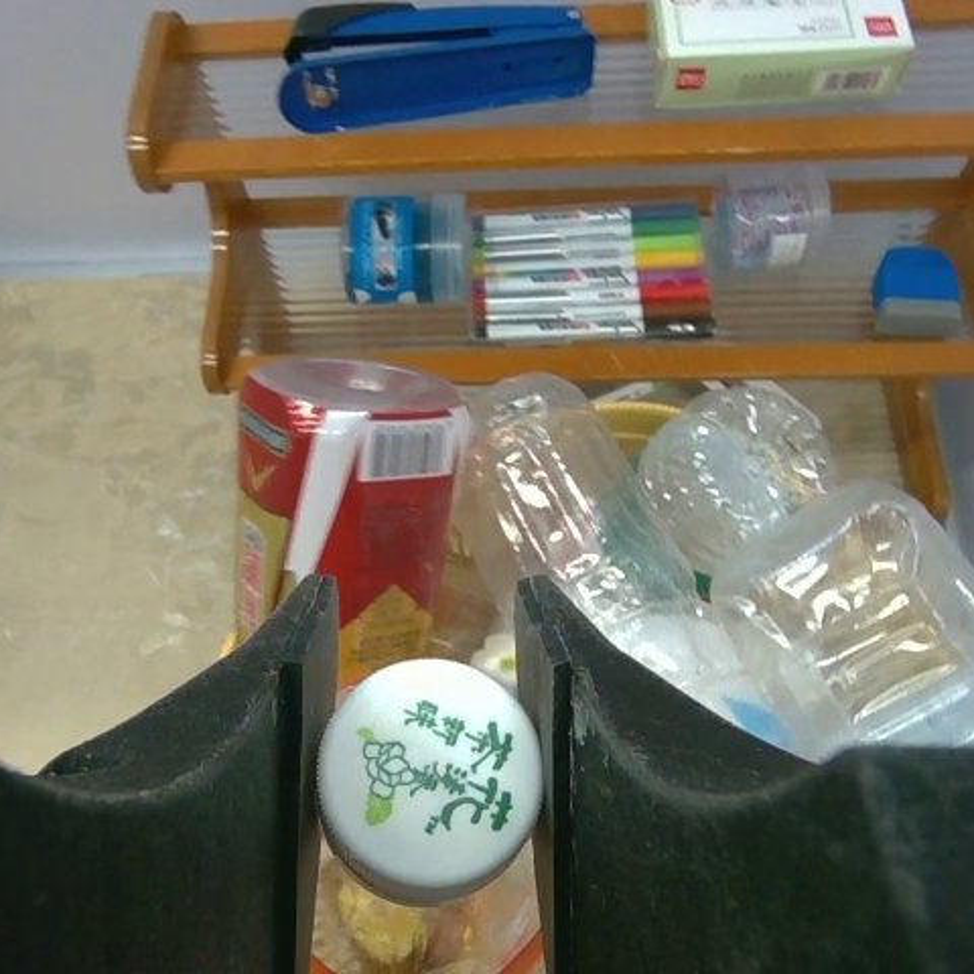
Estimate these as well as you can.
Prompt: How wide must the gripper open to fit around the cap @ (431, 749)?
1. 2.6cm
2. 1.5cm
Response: 1. 2.6cm

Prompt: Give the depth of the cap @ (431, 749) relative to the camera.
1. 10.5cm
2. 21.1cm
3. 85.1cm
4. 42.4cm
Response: 1. 10.5cm

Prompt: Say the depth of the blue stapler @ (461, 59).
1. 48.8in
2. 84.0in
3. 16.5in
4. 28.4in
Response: 3. 16.5in

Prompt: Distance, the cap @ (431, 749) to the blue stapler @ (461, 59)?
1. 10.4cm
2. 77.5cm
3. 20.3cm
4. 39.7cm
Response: 4. 39.7cm

